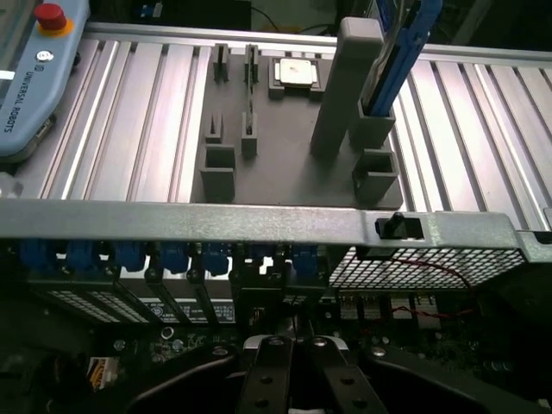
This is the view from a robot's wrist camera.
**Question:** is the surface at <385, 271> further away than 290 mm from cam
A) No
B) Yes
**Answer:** A) No

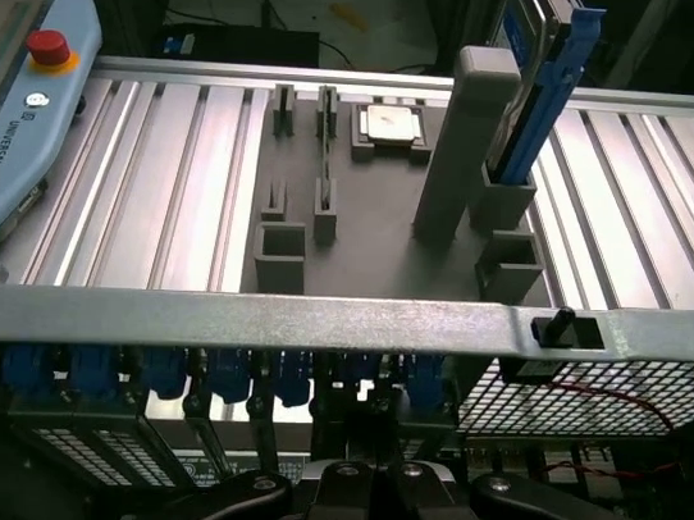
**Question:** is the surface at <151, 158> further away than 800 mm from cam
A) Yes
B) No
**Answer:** B) No

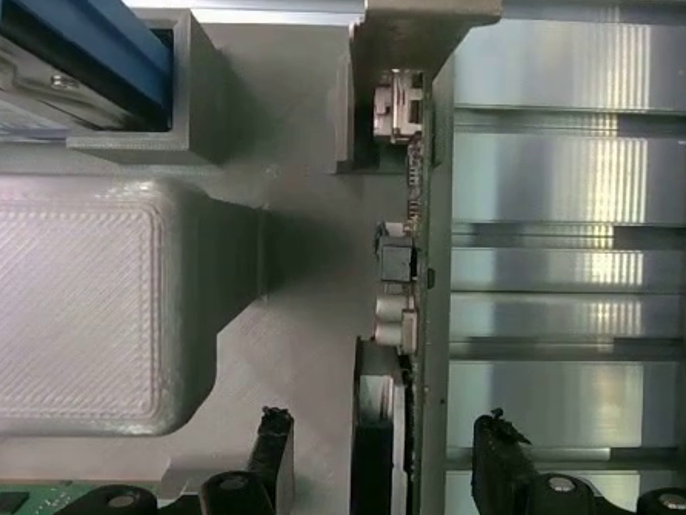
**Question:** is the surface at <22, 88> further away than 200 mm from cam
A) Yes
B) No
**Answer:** B) No

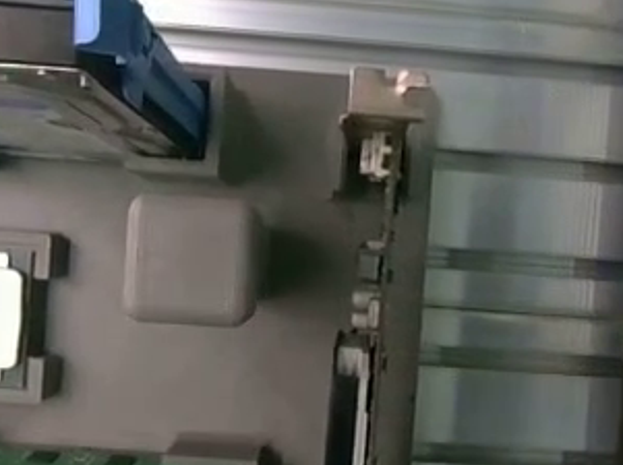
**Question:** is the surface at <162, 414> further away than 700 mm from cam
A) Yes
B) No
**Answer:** B) No

